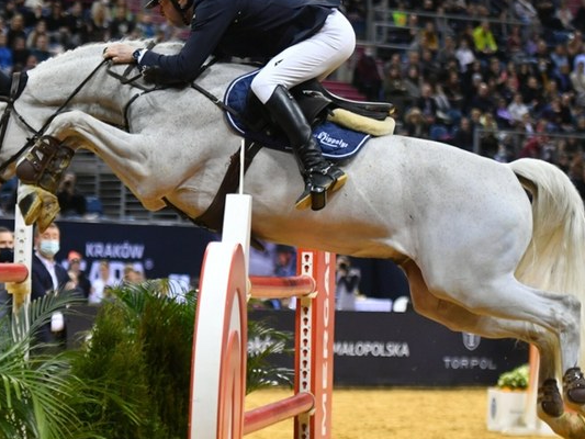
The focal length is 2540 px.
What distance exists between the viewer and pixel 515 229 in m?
11.4

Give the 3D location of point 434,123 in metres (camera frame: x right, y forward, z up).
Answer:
(2.03, 36.46, 1.38)

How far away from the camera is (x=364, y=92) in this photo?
126 ft

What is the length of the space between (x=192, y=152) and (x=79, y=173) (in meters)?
17.9

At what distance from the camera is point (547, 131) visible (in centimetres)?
3924

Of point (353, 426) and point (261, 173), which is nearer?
point (261, 173)

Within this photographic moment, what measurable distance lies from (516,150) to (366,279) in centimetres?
348

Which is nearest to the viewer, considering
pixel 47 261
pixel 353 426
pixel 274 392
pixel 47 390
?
pixel 47 390

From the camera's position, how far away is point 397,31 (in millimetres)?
42102

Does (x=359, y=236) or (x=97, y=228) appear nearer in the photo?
(x=359, y=236)

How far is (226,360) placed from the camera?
6.71 metres

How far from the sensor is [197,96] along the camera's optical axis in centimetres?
1117

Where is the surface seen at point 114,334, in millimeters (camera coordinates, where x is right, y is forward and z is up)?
(-610, 8738, -394)

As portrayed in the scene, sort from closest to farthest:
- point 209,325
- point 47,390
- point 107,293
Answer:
point 209,325 → point 47,390 → point 107,293

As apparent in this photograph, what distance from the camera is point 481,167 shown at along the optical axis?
11.5 m

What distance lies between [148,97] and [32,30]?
21571 millimetres

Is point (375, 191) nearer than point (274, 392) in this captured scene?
Yes

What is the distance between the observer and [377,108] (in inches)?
451

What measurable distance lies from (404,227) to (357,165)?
387 mm

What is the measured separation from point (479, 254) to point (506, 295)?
224mm

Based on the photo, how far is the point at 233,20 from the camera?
36.1ft

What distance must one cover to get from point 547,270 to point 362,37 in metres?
30.0

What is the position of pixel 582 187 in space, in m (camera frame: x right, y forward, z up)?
(4.09, 35.90, 0.46)
